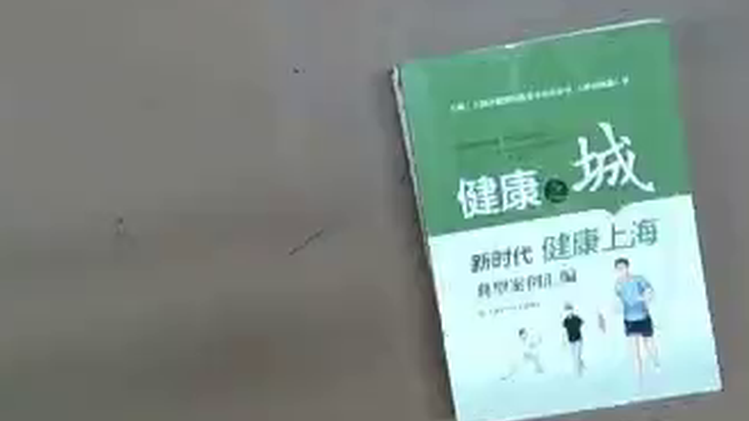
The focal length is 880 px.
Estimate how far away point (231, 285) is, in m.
0.598
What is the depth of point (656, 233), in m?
0.565
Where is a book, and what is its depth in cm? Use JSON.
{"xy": [542, 142], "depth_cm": 56.0}
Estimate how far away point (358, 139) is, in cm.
59.9
